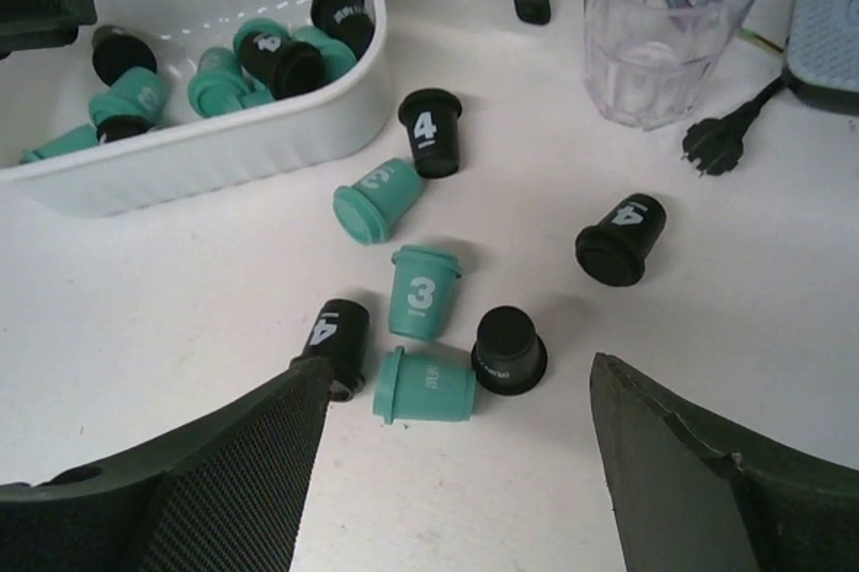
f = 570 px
Input: Distance between end-effector fingertips and the shallow white plastic tub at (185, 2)? Reply in plain English.
Output: Measured at the fingertips, my distance to the shallow white plastic tub is 14.2 in.
